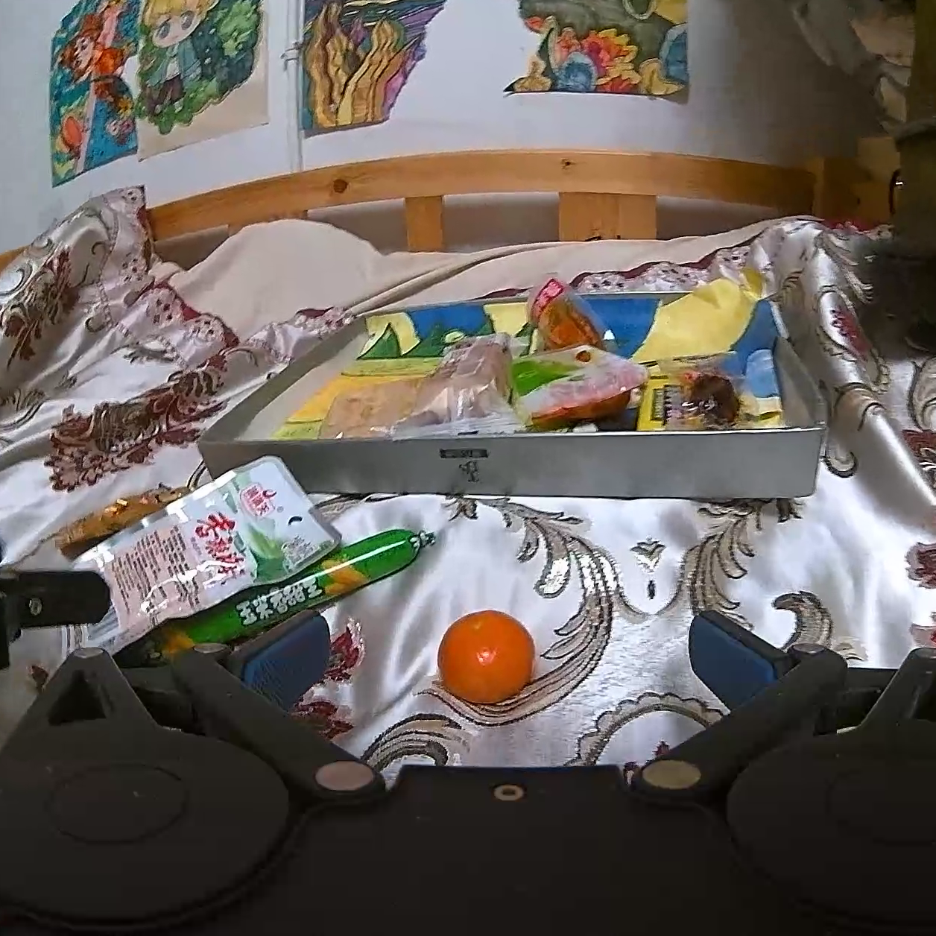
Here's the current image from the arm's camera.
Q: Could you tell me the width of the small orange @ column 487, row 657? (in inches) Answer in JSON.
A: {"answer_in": 1.3}
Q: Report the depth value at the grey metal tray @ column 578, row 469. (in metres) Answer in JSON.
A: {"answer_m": 0.254}
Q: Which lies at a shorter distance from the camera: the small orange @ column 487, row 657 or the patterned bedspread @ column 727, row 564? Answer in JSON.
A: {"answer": "small orange"}
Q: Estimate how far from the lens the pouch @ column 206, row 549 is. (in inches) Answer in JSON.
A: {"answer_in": 9.4}
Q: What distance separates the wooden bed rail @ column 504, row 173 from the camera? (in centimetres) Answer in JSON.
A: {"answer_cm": 59.8}
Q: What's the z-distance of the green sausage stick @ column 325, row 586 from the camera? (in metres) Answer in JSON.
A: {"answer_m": 0.221}
